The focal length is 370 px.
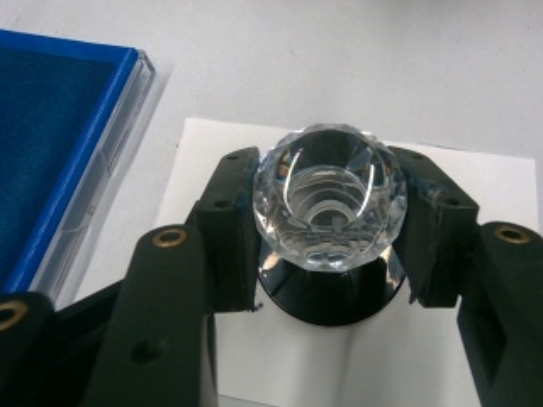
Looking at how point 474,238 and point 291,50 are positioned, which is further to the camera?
point 291,50

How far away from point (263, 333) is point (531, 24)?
0.602 feet

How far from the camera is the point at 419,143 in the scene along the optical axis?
0.488 ft

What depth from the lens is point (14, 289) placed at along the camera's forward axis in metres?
0.13

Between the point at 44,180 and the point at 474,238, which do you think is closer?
the point at 474,238

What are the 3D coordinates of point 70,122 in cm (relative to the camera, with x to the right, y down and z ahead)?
(-8.2, -3.3, 15.8)

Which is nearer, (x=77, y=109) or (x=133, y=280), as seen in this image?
(x=133, y=280)

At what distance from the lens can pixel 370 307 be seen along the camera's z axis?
10.3 centimetres

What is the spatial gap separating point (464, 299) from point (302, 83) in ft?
0.40

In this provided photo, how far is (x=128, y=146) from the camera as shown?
0.551 ft

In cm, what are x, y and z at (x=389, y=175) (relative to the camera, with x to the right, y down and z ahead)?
(2.9, -0.7, 8.9)

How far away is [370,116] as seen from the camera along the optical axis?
15.6 centimetres

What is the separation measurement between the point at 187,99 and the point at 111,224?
6.5 centimetres

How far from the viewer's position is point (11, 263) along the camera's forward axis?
5.48 inches

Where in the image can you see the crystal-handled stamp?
[330, 199]

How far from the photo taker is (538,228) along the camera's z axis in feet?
0.42

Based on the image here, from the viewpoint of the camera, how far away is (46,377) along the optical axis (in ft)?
0.20
